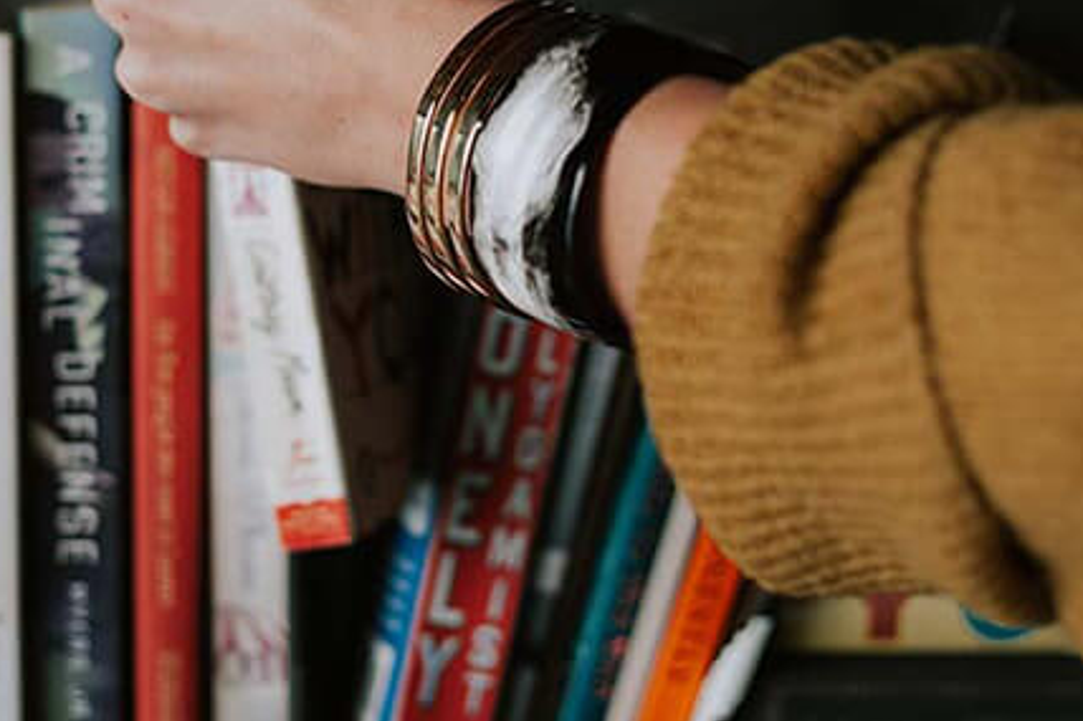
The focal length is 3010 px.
the teal book spine at [74, 423] depth ... 87.3 cm
the gold bangle bracelet at [474, 125] depth ... 65.0 cm
the ribbed knit cuff depth ... 58.9 cm
the book being pulled out depth ... 82.2 cm
point [479, 454] depth ... 88.8 cm
